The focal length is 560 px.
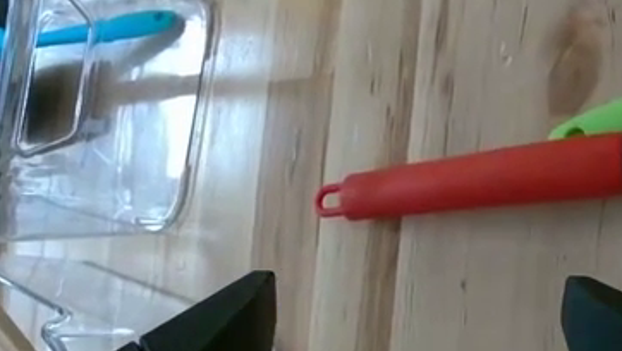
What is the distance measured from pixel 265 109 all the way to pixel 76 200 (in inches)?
7.51

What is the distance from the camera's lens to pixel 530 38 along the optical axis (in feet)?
0.670

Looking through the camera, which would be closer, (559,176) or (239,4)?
(559,176)

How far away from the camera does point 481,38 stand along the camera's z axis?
0.715ft

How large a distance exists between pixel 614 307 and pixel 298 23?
0.771 ft

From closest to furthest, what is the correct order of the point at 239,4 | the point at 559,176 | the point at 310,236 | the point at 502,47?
the point at 559,176 → the point at 502,47 → the point at 310,236 → the point at 239,4

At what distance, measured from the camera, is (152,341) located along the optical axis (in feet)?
0.252

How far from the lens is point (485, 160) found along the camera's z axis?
191mm

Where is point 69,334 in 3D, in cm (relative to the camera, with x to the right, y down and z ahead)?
(-16.5, 11.0, 39.3)

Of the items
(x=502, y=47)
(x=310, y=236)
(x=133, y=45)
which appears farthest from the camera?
(x=133, y=45)

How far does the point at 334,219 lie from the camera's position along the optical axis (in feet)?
0.832

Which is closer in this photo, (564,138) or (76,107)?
(564,138)

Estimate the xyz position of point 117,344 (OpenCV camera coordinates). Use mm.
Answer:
(-120, 106, 354)

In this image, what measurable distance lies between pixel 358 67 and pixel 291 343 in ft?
0.432

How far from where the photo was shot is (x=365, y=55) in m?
0.257

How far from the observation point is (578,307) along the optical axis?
95mm

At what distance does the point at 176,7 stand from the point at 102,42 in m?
0.058

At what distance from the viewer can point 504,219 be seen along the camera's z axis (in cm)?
20.0

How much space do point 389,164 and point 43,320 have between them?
0.312 m

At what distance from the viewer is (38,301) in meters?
0.429

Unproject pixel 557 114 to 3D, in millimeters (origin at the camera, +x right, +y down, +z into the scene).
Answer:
(88, -22, 192)

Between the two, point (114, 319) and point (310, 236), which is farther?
point (114, 319)

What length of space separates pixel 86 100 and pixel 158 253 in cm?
14.9
